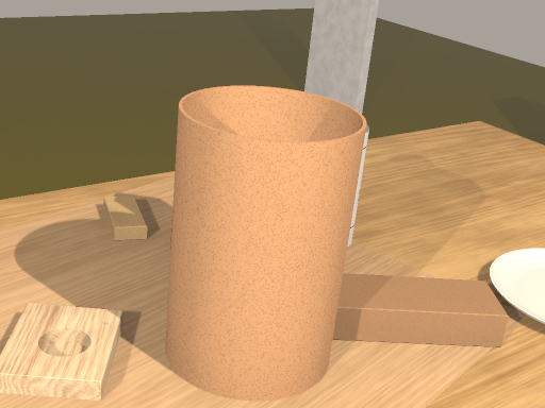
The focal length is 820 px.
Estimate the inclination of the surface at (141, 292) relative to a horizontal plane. roughly 0 deg
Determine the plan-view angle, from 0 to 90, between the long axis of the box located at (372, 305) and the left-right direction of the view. roughly 4 deg
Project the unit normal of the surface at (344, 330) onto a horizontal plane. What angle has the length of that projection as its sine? roughly 90 deg
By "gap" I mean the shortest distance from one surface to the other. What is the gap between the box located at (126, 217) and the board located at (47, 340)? roughly 157 mm
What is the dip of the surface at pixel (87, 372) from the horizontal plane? roughly 0 deg
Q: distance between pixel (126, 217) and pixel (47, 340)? roughly 226 mm
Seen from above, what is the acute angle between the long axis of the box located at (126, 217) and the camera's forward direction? roughly 21 deg
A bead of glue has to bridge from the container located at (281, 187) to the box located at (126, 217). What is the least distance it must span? roughly 148 mm
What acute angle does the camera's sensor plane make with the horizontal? roughly 67 deg
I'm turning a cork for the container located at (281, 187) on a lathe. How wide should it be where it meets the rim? roughly 128 mm
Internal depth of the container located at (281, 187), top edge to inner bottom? roughly 196 mm
